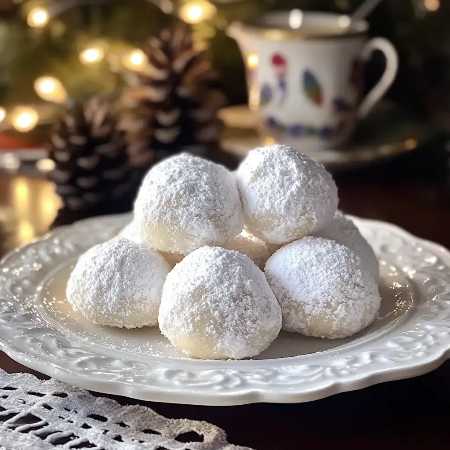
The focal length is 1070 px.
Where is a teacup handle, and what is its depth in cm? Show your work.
Pixel: (386, 75)
Edges: (364, 116), (386, 39)
Apparent size = sqrt((386 - 364)^2 + (116 - 39)^2) = 80 px
Real size ≈ 4.6 cm
Depth = focal length * real size / apparent size = 1070 * 4.6 / 80 = 61.5 cm
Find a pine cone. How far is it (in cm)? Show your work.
Pixel: (172, 101)
Edges: (161, 158), (186, 24)
Apparent size = sqrt((186 - 161)^2 + (158 - 24)^2) = 136 px
Real size ≈ 8.0 cm
Depth = focal length * real size / apparent size = 1070 * 8.0 / 136 = 62.9 cm
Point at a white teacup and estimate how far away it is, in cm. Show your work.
Pixel: (310, 74)
Edges: (228, 32), (375, 102)
Apparent size = sqrt((375 - 228)^2 + (102 - 32)^2) = 163 px
Real size ≈ 9.3 cm
Depth = focal length * real size / apparent size = 1070 * 9.3 / 163 = 61.0 cm
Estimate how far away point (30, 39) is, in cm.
62.0
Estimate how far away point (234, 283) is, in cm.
41.5
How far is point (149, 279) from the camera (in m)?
0.43
